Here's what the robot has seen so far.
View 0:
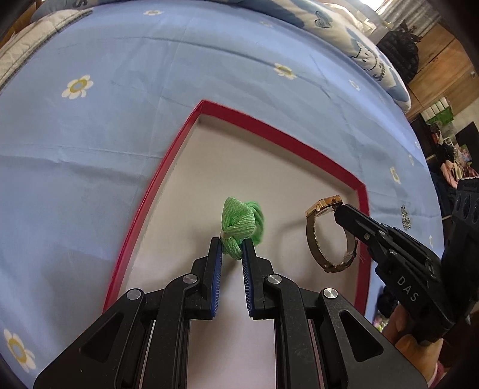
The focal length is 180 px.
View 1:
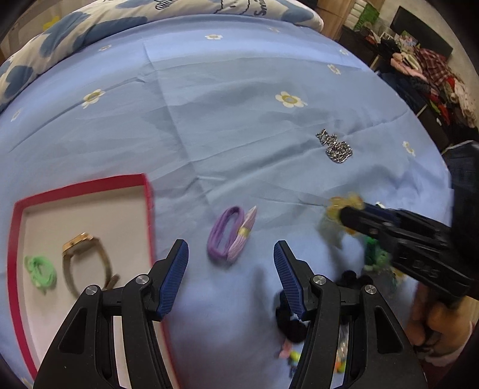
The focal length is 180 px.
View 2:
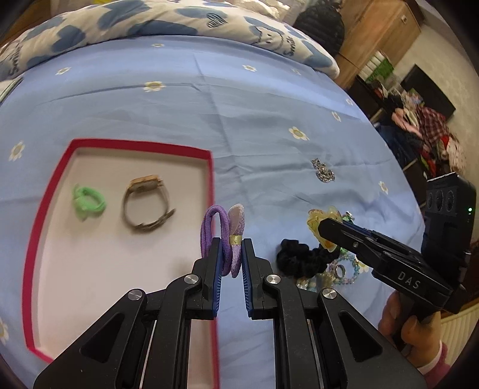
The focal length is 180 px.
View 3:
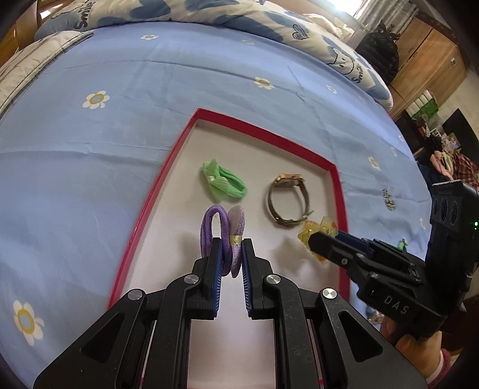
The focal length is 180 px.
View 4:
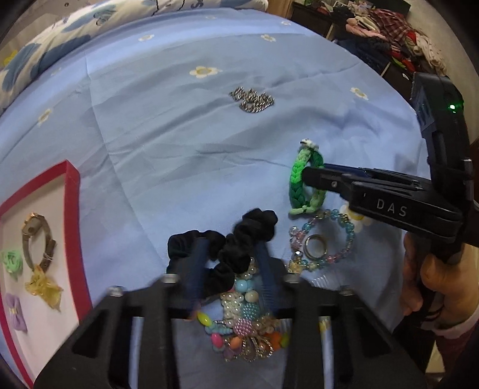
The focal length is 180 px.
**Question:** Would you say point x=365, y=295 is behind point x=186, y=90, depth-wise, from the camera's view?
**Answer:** no

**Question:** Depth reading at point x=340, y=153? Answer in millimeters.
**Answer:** 197

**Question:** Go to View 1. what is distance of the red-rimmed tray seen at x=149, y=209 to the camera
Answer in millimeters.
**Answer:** 134

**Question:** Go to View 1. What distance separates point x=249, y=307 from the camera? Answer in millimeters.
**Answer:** 130

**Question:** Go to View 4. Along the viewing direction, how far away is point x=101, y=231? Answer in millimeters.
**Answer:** 136

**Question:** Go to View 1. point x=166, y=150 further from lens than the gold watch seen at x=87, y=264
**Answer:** yes

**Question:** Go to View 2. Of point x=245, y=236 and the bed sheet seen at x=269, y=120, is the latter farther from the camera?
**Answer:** yes

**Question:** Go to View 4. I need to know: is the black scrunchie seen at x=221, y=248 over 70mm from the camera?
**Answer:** yes

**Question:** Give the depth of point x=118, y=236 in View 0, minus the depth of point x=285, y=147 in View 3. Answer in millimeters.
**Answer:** -124

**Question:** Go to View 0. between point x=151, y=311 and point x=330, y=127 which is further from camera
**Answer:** point x=330, y=127

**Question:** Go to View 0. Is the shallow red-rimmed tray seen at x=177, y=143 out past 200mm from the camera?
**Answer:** no

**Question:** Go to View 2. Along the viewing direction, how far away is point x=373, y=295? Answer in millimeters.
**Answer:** 217

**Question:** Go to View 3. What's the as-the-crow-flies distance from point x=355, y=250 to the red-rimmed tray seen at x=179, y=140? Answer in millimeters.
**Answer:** 186

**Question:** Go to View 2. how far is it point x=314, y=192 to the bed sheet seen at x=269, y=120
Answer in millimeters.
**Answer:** 176

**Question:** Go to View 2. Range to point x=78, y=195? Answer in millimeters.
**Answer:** 162

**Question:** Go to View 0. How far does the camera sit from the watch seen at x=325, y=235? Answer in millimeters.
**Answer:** 168

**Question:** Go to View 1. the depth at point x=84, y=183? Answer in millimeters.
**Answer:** 134

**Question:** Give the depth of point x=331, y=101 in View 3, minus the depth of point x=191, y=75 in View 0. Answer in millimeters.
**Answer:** 229

